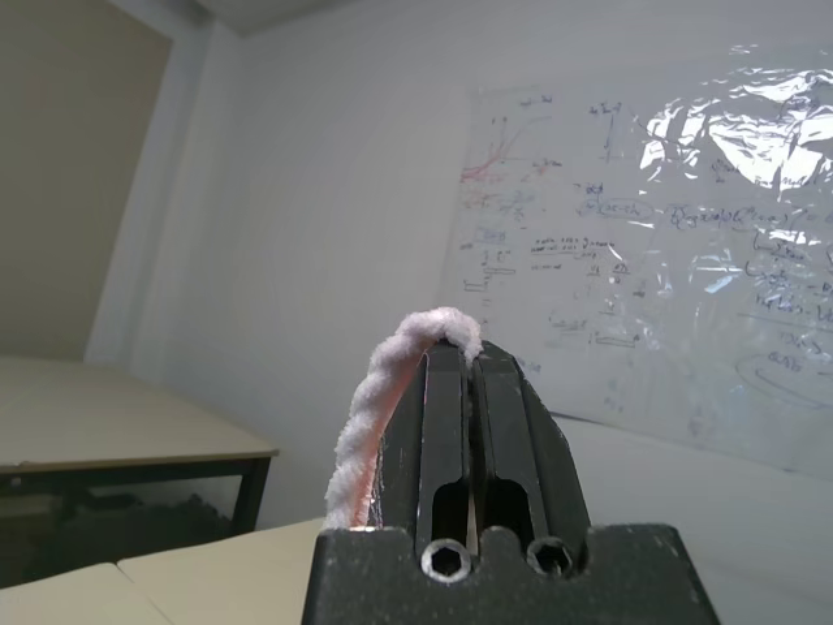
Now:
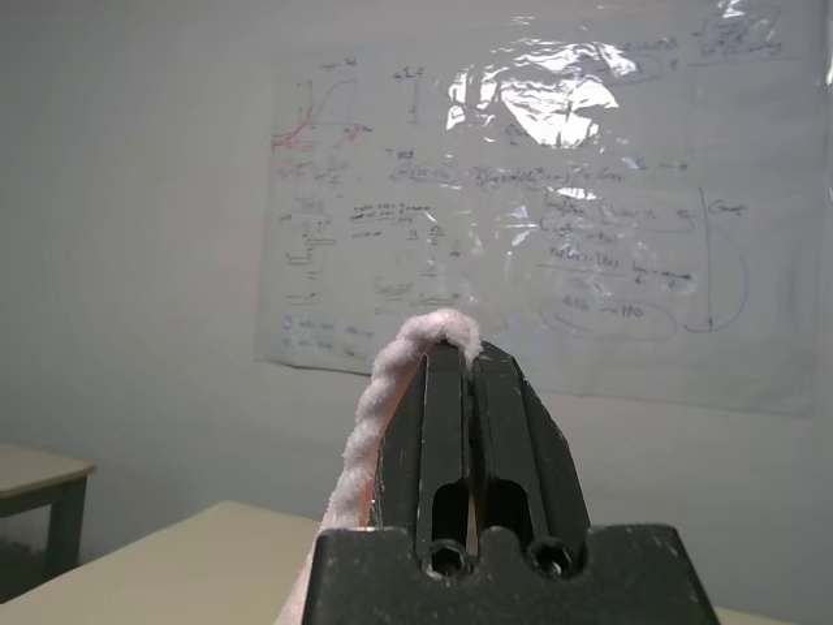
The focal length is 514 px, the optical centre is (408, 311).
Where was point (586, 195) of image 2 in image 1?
[808, 240]
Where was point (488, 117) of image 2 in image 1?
[692, 153]
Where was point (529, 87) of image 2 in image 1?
[744, 120]
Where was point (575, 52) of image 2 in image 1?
[809, 80]
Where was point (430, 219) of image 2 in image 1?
[615, 256]
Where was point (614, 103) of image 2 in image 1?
out of view
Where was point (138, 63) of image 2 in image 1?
[354, 104]
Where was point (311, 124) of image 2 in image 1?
[501, 158]
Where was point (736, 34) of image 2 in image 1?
out of view
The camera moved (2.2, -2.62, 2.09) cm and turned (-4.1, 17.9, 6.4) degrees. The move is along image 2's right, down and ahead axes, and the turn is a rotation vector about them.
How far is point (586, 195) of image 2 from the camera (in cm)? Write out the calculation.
In image 1: (808, 240)
Lens distortion: small
With the camera's turn undone = (808, 240) rotated by (4.1, -17.9, -6.4) degrees = (589, 187)
Parallax in y = 187 − 195 = -8 px, too small to triangulate
Depth ≈ 122.0 cm
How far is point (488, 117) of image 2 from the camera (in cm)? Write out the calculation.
In image 1: (692, 153)
Lens distortion: small
With the camera's turn undone = (692, 153) rotated by (4.1, -17.9, -6.4) degrees = (494, 111)
Parallax in x = 494 − 488 = 6 px, too small to triangulate
Depth ≈ 130.2 cm
